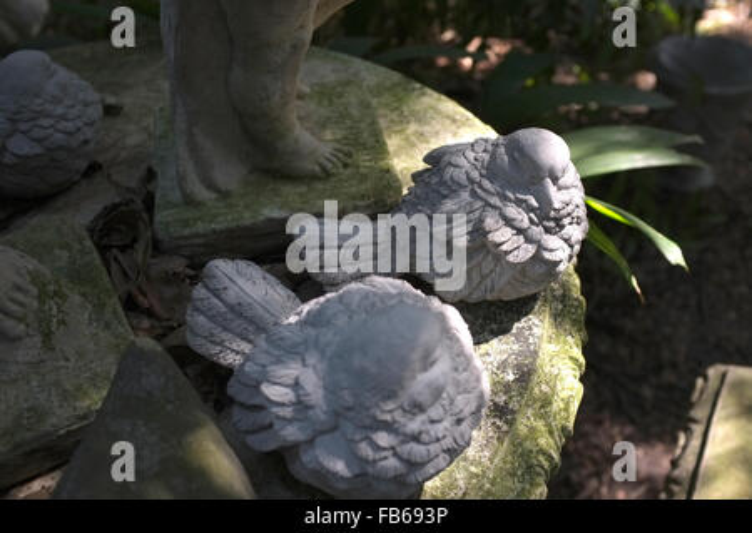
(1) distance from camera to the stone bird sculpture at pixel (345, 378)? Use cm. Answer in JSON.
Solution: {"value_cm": 66.8}
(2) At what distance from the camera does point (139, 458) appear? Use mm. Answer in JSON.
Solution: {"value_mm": 669}
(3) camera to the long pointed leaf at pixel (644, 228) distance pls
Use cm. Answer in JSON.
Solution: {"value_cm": 87.5}
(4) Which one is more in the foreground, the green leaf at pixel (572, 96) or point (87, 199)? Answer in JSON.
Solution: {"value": "point (87, 199)"}
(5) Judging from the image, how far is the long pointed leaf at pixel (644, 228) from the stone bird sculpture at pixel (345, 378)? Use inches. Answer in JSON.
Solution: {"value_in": 11.5}
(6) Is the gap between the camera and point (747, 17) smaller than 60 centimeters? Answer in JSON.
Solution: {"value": false}
